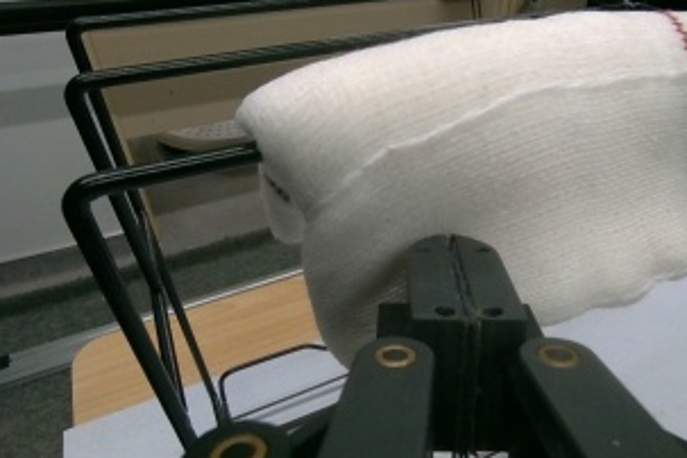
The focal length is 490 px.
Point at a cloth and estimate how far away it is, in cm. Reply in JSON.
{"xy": [524, 134], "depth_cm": 11.2}
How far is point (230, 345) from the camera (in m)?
0.41
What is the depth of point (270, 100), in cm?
9.9
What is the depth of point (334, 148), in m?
0.10
